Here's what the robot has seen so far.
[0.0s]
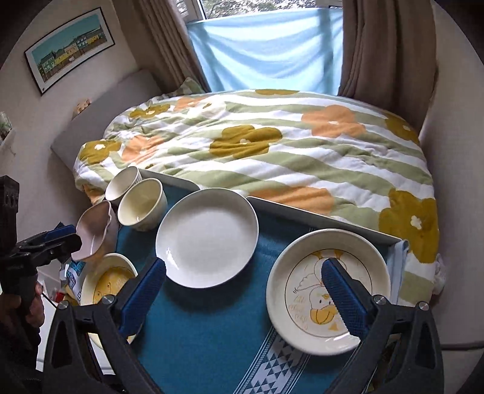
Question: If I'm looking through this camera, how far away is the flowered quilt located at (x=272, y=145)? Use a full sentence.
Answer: The scene depth at the flowered quilt located at (x=272, y=145) is 67.6 cm.

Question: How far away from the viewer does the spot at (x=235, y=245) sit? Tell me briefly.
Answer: The scene depth at the spot at (x=235, y=245) is 28.6 cm.

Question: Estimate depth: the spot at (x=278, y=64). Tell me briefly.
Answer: The scene depth at the spot at (x=278, y=64) is 100.1 cm.

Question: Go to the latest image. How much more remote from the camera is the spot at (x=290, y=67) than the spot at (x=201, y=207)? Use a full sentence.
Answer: Along the optical axis, the spot at (x=290, y=67) lies beyond the spot at (x=201, y=207) by 65.4 cm.

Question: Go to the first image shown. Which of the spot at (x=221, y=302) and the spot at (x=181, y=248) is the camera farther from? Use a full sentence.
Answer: Of the spot at (x=221, y=302) and the spot at (x=181, y=248), the one with the larger depth is the spot at (x=181, y=248).

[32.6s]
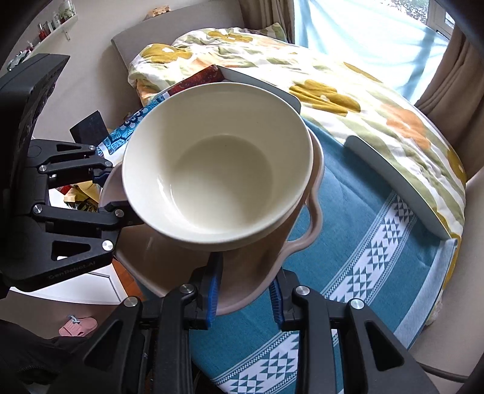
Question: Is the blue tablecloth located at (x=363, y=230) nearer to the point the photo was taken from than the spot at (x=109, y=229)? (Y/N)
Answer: N

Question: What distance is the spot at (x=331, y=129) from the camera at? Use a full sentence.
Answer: The camera sees the spot at (x=331, y=129) at a depth of 50.5 cm.

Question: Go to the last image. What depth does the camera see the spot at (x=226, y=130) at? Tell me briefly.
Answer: The spot at (x=226, y=130) sits 14.2 cm from the camera.

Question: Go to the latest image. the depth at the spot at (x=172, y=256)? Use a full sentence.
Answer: The distance between the camera and the spot at (x=172, y=256) comes out to 12.6 cm.

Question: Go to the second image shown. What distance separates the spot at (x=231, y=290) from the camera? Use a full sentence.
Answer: The distance between the camera and the spot at (x=231, y=290) comes out to 10.0 cm.

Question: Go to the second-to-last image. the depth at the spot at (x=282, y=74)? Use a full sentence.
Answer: The spot at (x=282, y=74) appears at a camera distance of 106.2 cm.

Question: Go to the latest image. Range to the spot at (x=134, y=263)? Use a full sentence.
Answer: The distance between the camera and the spot at (x=134, y=263) comes out to 10.3 cm.

